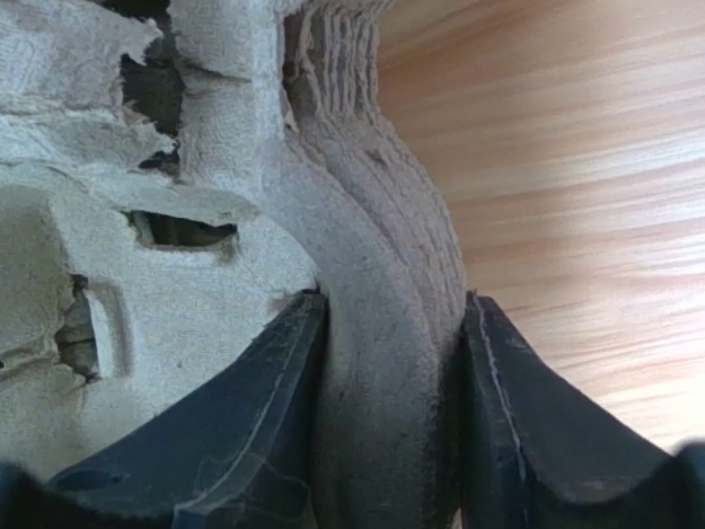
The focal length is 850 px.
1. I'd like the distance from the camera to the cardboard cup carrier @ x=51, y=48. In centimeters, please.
In this image, the depth of the cardboard cup carrier @ x=51, y=48 is roughly 10.5cm.
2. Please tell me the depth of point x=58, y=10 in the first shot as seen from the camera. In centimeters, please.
Seen from the camera, point x=58, y=10 in the first shot lies at a depth of 10.5cm.
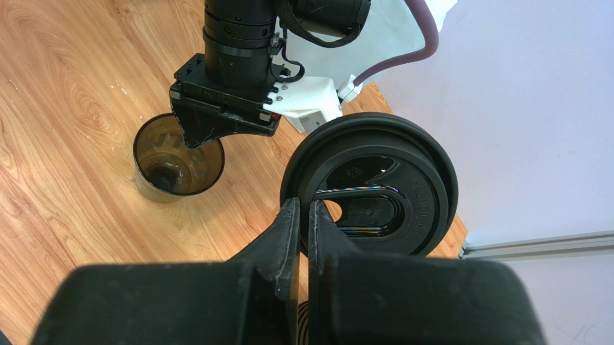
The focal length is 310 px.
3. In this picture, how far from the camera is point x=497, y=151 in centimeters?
The camera depth at point x=497, y=151 is 61.4cm.
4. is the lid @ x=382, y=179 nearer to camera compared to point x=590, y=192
Yes
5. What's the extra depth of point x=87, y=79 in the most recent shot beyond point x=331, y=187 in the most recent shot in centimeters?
Compared with point x=331, y=187 in the most recent shot, point x=87, y=79 in the most recent shot is farther from the lens by 22.0cm.
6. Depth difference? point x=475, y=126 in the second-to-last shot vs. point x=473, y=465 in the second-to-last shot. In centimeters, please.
The difference in camera distance, point x=475, y=126 in the second-to-last shot minus point x=473, y=465 in the second-to-last shot, is 8.1cm.
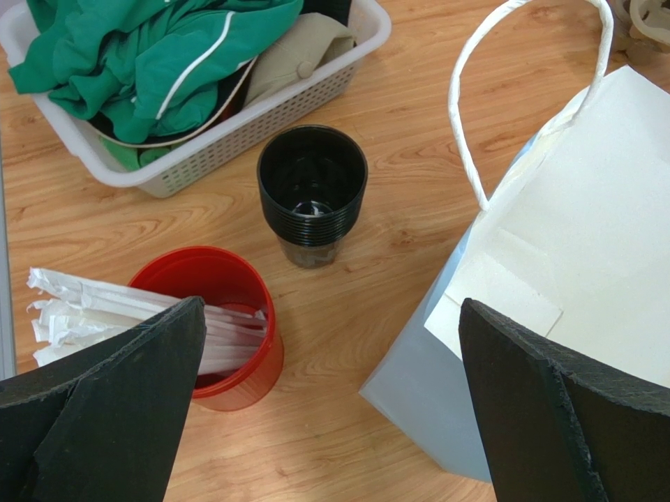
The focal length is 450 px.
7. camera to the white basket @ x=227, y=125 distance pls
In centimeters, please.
The white basket @ x=227, y=125 sits 42.5cm from the camera.
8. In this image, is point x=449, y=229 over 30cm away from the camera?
Yes
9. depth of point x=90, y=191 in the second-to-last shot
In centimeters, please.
Along the camera's viewing axis, point x=90, y=191 in the second-to-last shot is 33.5cm out.
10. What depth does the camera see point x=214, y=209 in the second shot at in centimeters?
Point x=214, y=209 in the second shot has a depth from the camera of 40.8cm.
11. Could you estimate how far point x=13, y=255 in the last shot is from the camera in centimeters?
The camera's distance to point x=13, y=255 in the last shot comes out to 47.5cm.
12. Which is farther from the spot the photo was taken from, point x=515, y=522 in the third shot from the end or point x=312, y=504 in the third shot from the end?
For point x=515, y=522 in the third shot from the end versus point x=312, y=504 in the third shot from the end, the deeper object is point x=312, y=504 in the third shot from the end.
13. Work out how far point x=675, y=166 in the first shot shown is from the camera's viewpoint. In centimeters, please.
Looking through the camera, point x=675, y=166 in the first shot shown is about 17.2cm away.
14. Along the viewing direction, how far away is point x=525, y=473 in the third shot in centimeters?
Looking through the camera, point x=525, y=473 in the third shot is about 9.8cm away.
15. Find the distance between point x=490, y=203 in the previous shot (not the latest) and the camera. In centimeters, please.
From where the picture was taken, point x=490, y=203 in the previous shot (not the latest) is about 67.2cm away.
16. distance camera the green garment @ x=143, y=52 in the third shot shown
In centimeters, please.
The depth of the green garment @ x=143, y=52 in the third shot shown is 40.5cm.
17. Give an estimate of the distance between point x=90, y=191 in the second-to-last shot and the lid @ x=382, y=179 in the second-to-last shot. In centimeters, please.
The estimated distance from the lid @ x=382, y=179 in the second-to-last shot to point x=90, y=191 in the second-to-last shot is 33.0cm.
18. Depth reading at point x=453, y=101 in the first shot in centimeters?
Measured from the camera, point x=453, y=101 in the first shot is 17.9cm away.
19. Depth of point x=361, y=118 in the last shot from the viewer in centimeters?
Looking through the camera, point x=361, y=118 in the last shot is about 57.0cm away.
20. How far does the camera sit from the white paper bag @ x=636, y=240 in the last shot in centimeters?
The white paper bag @ x=636, y=240 in the last shot has a depth from the camera of 33.8cm.
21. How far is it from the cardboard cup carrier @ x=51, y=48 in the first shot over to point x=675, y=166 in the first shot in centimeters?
Taking depth into account, the cardboard cup carrier @ x=51, y=48 in the first shot and point x=675, y=166 in the first shot are 12.4cm apart.
